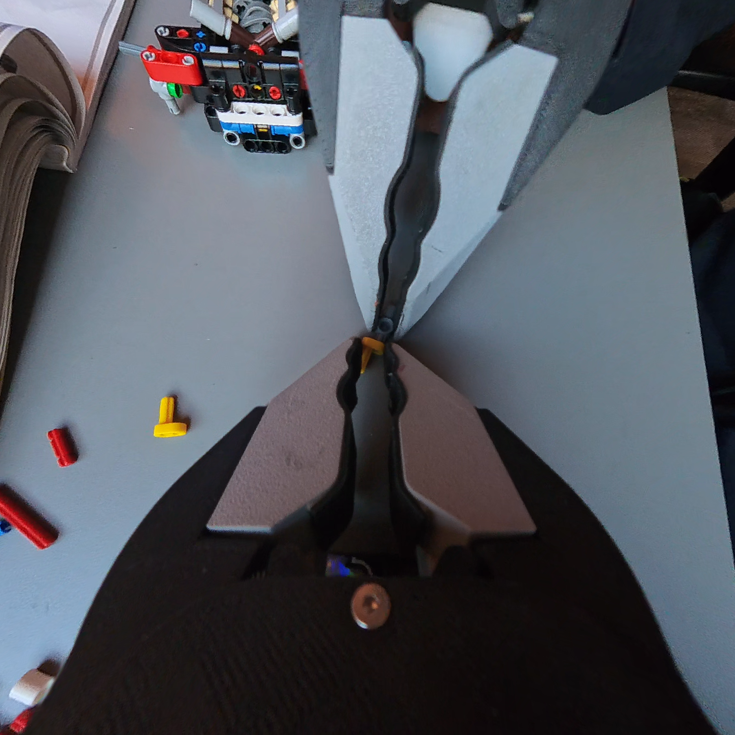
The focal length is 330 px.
Tell me if the spot at (x=183, y=130) is nearer to the camera than 75 mm. Reply YES or NO.
Answer: NO.
Could you check if the spot at (x=512, y=78) is closer to the camera than 180 mm? Reply YES or NO.
Answer: YES.
Give an estimate of the distance between the spot at (x=299, y=370) and the spot at (x=709, y=4). (Unit: millimeters)
Answer: 283 mm.
